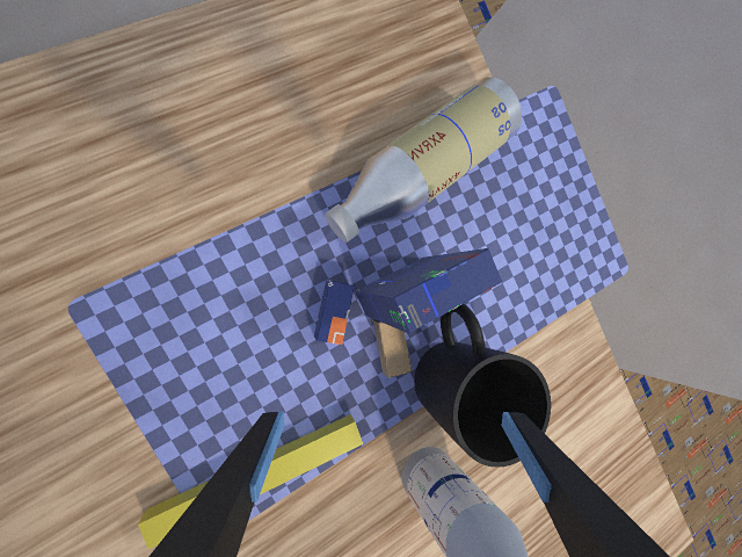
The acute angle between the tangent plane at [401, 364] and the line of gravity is 90 deg.
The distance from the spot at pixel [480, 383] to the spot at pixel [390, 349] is 10.7 cm.
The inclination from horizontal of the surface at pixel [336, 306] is 0 deg.
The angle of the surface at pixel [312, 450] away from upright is 89 deg.
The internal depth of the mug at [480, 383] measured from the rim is 8.1 cm.
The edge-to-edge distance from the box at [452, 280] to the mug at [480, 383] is 1.3 cm.
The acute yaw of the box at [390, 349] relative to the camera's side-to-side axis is 79 deg.
